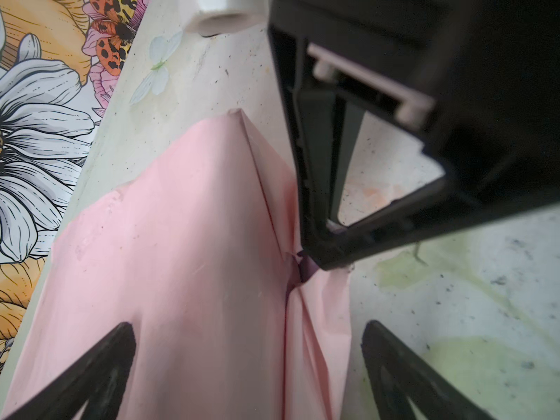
[INFO] range to the point at (87, 277): 13.4 cm.
[INFO] which nearer the point at (135, 210) or the point at (15, 331): The point at (135, 210).
[INFO] distance from camera to the point at (482, 342): 11.6 cm.
[INFO] depth at the point at (63, 181): 35.7 cm.
[INFO] the point at (501, 265) distance from viewpoint: 11.9 cm.
[INFO] Distance (the point at (87, 277), the point at (90, 99)): 37.9 cm.
[INFO] the point at (90, 99) range from camera: 36.4 cm.
